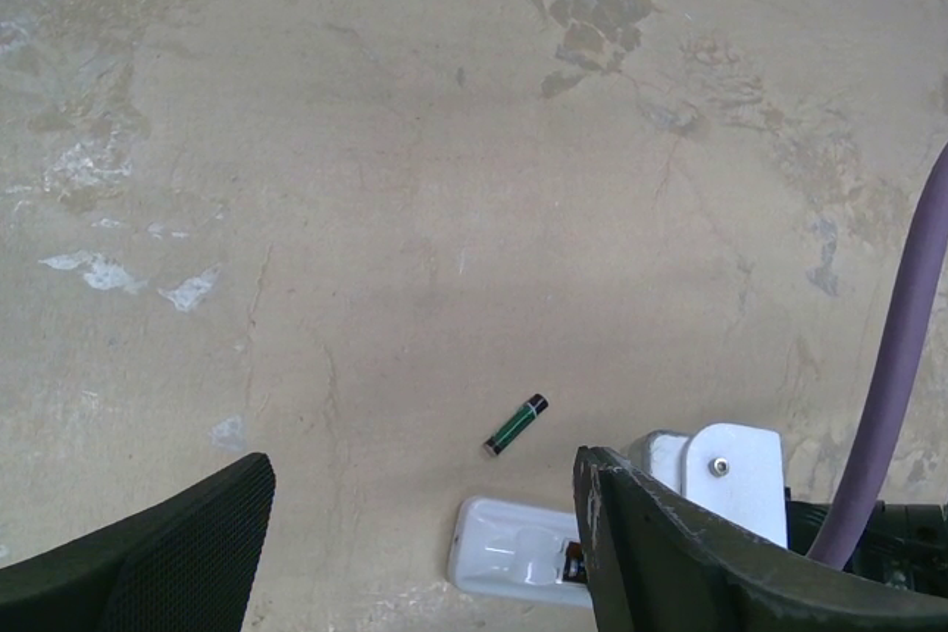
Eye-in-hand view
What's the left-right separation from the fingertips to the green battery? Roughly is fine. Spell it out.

Forty-eight millimetres right

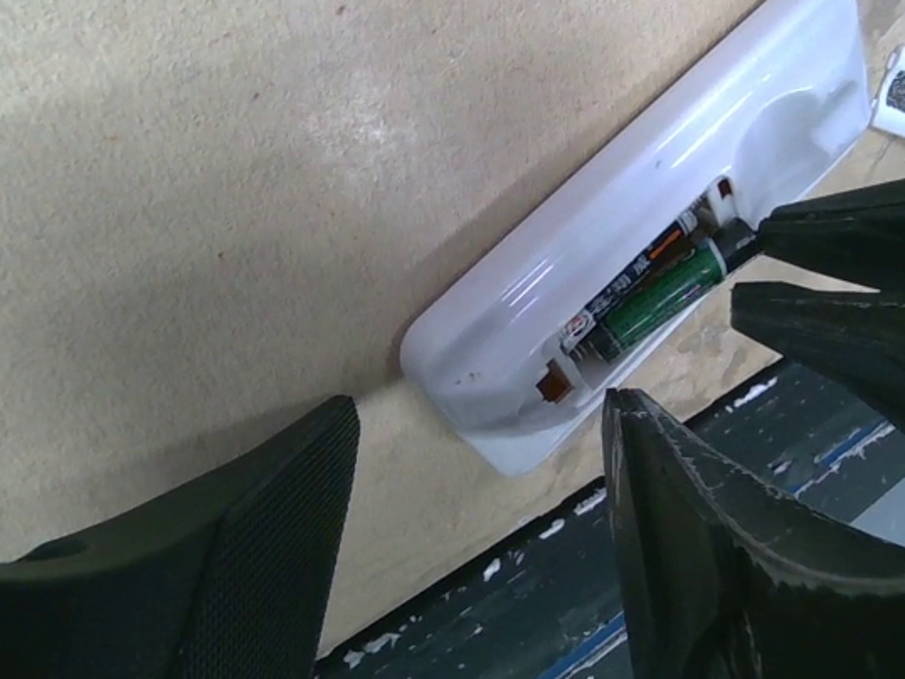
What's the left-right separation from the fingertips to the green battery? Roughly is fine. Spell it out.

Forty millimetres right

